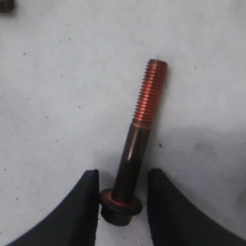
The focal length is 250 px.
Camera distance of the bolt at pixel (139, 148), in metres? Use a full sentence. The estimated depth of the bolt at pixel (139, 148) from the camera is 0.107 metres.
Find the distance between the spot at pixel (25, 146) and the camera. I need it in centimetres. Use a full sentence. The spot at pixel (25, 146) sits 13.6 centimetres from the camera.
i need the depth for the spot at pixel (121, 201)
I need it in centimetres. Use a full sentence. In this image, the depth of the spot at pixel (121, 201) is roughly 10.9 centimetres.
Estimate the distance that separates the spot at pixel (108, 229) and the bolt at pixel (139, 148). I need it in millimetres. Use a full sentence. As the crow flies, the spot at pixel (108, 229) to the bolt at pixel (139, 148) is 53 millimetres.
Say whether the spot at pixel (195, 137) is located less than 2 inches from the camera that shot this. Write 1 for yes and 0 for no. 0
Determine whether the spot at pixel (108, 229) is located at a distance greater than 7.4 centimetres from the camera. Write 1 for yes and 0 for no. 1
